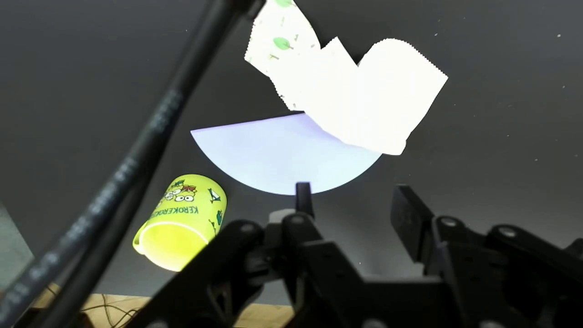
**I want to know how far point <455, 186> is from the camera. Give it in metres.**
0.453 m

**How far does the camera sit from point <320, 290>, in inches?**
3.3 in

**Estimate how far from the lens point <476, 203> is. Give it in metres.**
0.469 m

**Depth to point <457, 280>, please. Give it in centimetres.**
8.7 cm

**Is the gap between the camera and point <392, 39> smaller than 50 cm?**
Yes

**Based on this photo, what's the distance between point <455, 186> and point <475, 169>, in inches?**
1.3 in

